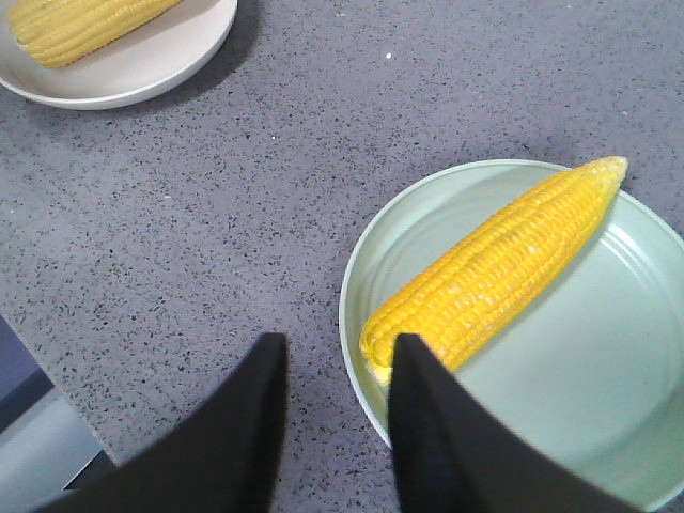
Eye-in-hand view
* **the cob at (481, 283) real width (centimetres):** 4.5
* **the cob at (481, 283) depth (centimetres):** 25.6
